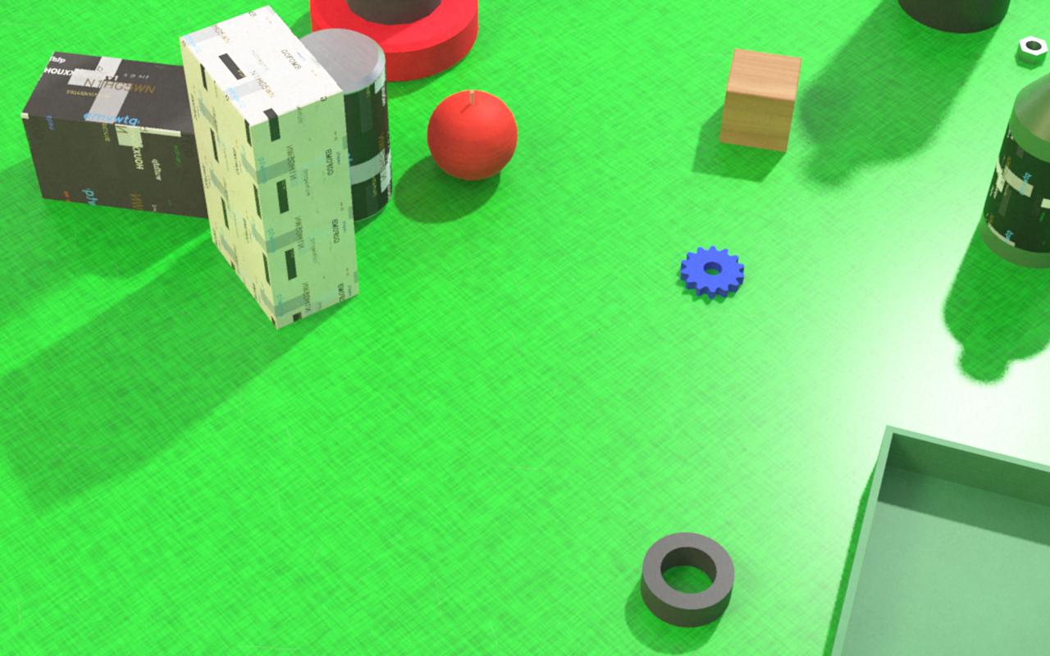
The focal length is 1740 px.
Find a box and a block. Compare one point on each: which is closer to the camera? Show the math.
Box: at (273, 163), depth ≈ 102.9 cm
Block: at (760, 100), depth ≈ 122.1 cm
Comparison: 102.9 < 122.1
Closer: box
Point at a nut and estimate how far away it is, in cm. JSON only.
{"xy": [1032, 50], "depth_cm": 133.2}
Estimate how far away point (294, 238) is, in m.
1.08
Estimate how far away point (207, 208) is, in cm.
118.8
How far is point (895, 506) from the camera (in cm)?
103.8
